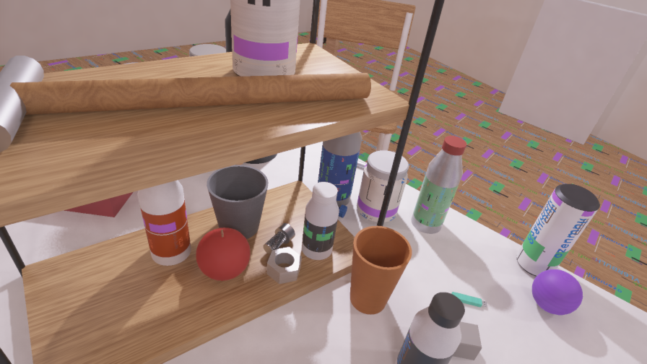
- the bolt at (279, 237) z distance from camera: 53 centimeters
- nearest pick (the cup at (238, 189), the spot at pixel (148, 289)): the spot at pixel (148, 289)
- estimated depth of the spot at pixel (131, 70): 40 centimeters
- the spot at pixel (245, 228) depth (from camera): 52 centimeters
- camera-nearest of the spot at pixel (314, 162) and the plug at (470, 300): the plug at (470, 300)
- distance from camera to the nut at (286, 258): 51 centimeters
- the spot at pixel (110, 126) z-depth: 31 centimeters
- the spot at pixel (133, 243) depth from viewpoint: 52 centimeters
